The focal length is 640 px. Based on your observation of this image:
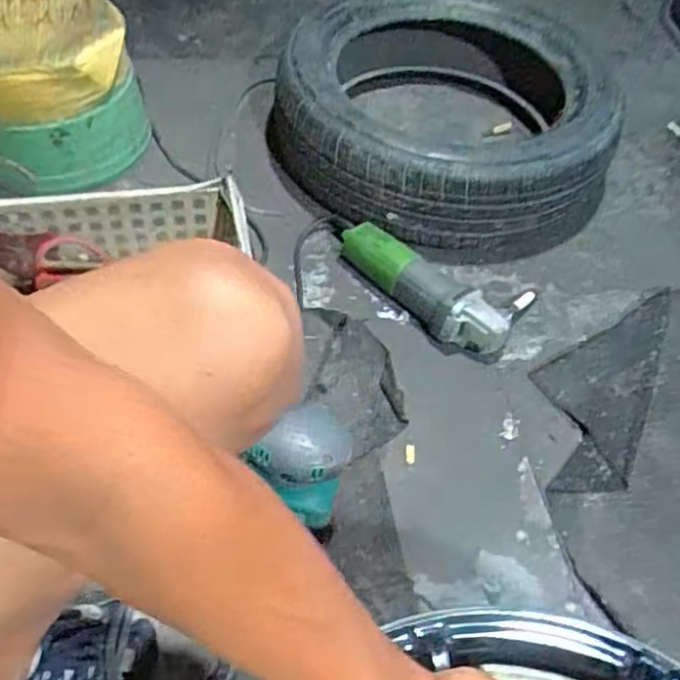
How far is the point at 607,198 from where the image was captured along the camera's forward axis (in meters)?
1.005

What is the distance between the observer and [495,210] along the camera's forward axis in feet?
2.742

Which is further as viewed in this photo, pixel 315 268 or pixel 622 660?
pixel 315 268

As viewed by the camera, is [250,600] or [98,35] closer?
[250,600]

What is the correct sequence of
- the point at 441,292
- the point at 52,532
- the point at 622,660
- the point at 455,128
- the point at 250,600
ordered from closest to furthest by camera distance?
the point at 52,532 < the point at 250,600 < the point at 622,660 < the point at 441,292 < the point at 455,128

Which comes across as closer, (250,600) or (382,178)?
(250,600)

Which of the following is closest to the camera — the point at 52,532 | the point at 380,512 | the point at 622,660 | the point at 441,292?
the point at 52,532

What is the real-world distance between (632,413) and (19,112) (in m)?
0.859

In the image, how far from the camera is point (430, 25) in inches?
42.84

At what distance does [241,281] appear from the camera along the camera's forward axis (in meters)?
0.298

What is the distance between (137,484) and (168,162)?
89.7cm

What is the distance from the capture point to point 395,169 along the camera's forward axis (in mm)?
801

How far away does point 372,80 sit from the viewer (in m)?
1.171

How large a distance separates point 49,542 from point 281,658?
0.113m

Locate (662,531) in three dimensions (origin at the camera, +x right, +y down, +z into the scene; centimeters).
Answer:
(33.8, 20.0, 68.7)

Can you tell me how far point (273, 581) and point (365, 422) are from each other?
0.468m

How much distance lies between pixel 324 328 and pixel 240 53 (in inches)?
26.90

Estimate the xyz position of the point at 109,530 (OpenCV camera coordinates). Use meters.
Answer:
(-0.077, 0.063, 0.216)

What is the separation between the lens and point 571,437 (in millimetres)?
747

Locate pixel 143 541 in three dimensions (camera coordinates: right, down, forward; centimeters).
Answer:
(-6.7, 6.9, 22.0)

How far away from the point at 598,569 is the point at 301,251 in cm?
51.8

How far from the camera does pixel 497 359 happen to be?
0.805m

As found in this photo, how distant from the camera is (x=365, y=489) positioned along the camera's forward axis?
685 millimetres
